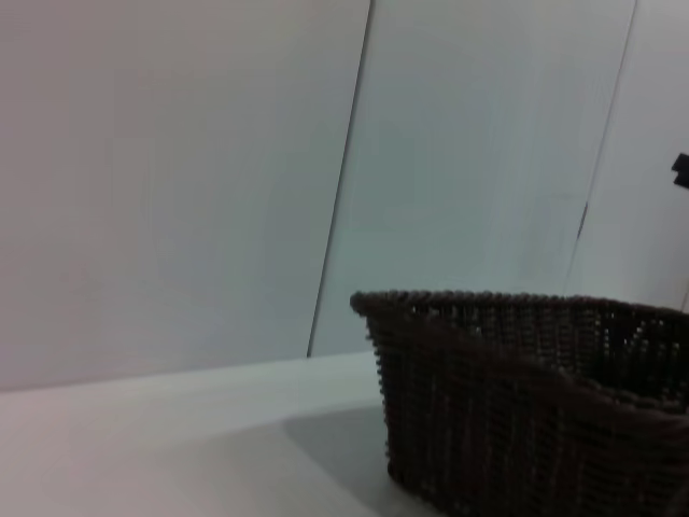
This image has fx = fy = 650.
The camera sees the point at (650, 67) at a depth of 77.0 cm.
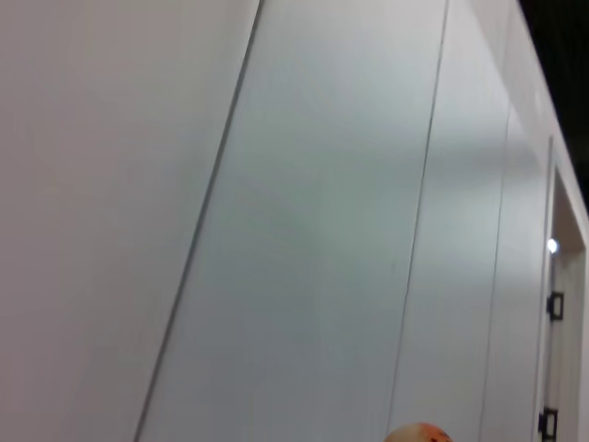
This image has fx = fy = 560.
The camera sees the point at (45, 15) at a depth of 21.2 cm.
